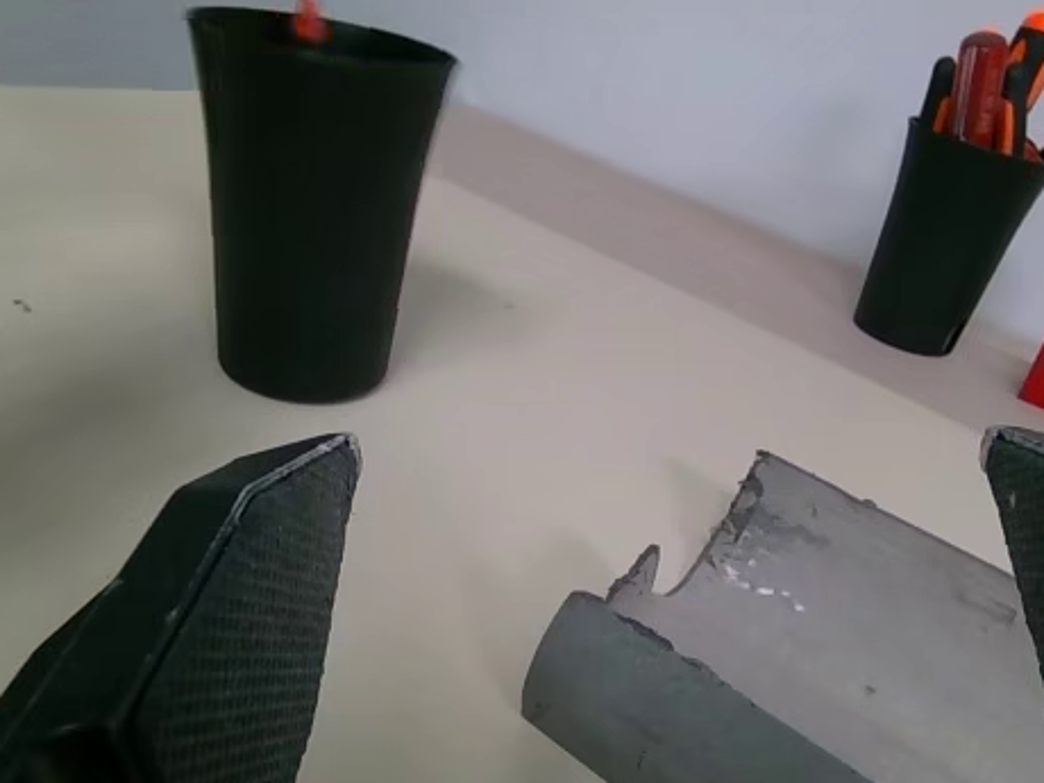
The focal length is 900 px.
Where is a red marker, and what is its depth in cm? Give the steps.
Position in the image: (983, 48)
Edges: (973, 145), (984, 29)
Size in the image = √((984 - 973)² + (145 - 29)²) = 117 px
True size ≈ 6.1 cm
Distance from the camera = focal length · true size / size in the image = 900 · 6.1 / 117 = 46.9 cm
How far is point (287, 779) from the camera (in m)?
0.079
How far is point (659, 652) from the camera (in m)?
0.179
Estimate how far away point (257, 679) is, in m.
0.073
